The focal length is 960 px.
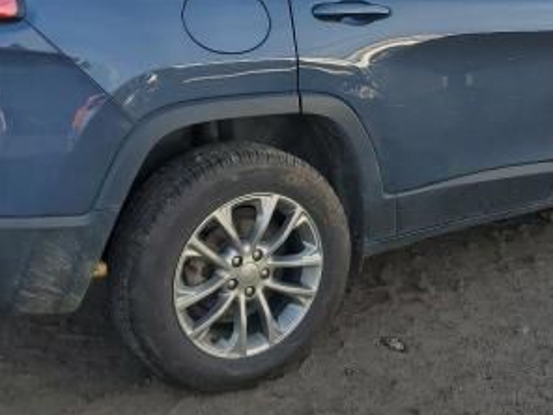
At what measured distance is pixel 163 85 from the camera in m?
2.74

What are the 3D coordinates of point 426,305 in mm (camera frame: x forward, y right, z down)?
(3701, 578, 375)

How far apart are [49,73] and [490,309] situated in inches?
75.7

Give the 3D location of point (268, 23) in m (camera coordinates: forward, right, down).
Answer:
(2.88, -0.03, -0.56)

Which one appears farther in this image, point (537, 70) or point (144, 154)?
point (537, 70)

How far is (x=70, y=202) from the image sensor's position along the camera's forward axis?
2.74 metres

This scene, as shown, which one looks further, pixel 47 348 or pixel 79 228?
pixel 47 348

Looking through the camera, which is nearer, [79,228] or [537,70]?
[79,228]

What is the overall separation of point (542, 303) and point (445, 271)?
457 mm

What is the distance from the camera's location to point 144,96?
8.93 ft

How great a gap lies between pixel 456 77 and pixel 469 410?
1.12 metres

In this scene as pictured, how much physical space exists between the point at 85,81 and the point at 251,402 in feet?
3.74

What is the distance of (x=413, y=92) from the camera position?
3.22m

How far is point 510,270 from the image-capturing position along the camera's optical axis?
13.1ft

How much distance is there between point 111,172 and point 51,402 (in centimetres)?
81

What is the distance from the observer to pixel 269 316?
10.3ft

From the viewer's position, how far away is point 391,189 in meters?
3.30

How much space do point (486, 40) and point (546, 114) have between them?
1.50ft

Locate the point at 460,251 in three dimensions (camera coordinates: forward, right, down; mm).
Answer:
(4207, 808, 192)

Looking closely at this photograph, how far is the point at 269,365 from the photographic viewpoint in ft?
10.3

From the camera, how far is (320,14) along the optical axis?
2982mm
